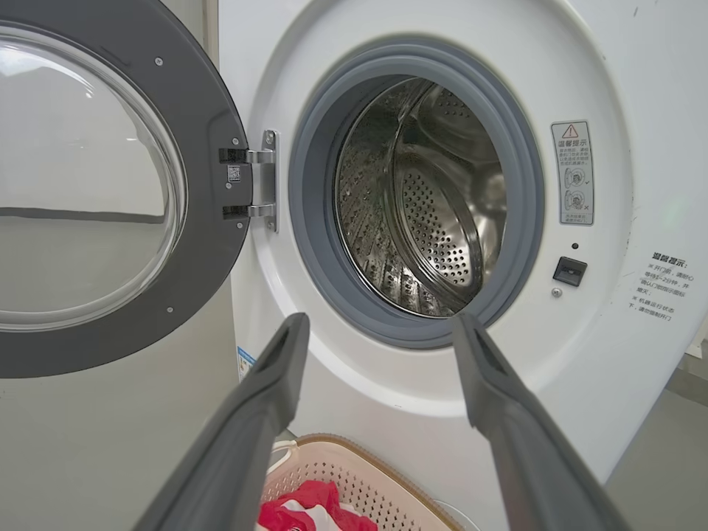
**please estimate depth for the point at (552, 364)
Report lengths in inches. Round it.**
13 inches or so.

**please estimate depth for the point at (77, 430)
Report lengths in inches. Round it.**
26 inches or so.

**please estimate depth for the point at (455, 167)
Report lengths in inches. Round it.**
29 inches or so.

